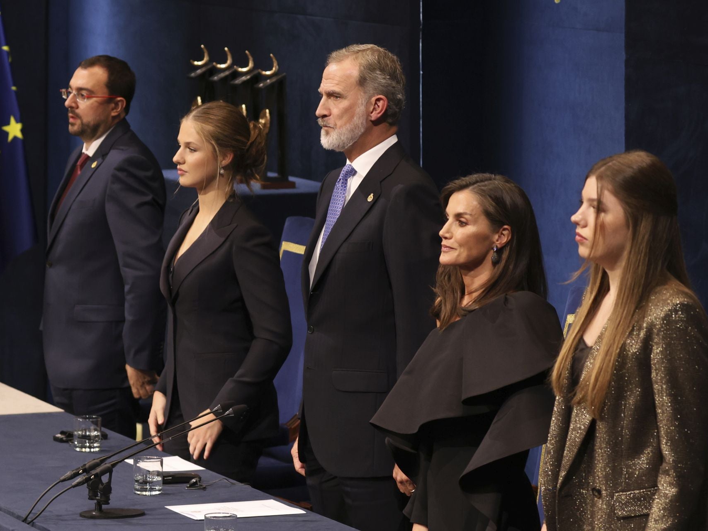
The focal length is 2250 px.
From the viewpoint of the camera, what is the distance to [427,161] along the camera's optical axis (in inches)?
447

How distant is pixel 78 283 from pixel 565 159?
2.42 m

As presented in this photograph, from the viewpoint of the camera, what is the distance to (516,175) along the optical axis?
10.3m

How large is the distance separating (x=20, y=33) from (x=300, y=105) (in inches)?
58.8

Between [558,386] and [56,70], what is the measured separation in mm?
7889

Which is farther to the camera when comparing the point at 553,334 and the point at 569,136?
the point at 569,136

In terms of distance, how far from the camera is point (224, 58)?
11.7 meters

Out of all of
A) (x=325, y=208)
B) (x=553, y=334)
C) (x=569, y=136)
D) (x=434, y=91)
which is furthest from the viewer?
(x=434, y=91)

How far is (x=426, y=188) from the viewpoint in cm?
579

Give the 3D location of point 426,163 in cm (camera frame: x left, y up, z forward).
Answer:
(-37, 51, 1136)

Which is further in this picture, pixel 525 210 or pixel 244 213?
pixel 244 213

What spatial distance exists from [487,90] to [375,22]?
1.02 meters

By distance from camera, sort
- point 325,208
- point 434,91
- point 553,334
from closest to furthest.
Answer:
1. point 553,334
2. point 325,208
3. point 434,91

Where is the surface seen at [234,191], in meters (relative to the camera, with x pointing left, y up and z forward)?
(0.35, 0.22, 6.54)

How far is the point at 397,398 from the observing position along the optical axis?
206 inches

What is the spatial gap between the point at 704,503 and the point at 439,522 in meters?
1.08

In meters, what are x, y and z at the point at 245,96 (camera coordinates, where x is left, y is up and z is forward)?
(0.54, 0.84, 11.26)

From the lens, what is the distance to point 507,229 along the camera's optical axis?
17.0 ft

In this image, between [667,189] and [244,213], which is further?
[244,213]

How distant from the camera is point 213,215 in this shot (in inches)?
255

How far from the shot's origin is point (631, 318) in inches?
160

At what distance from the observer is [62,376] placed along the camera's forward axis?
26.8ft

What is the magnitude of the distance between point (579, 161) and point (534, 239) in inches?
163
